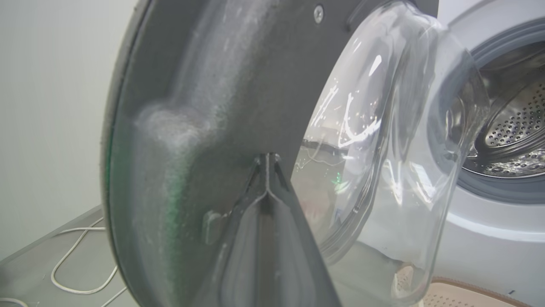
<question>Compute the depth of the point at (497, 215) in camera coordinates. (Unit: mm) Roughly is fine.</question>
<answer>425 mm.</answer>
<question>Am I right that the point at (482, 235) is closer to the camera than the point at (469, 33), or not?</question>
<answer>No.</answer>
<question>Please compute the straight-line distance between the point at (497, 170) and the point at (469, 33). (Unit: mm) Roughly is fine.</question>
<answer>291 mm.</answer>
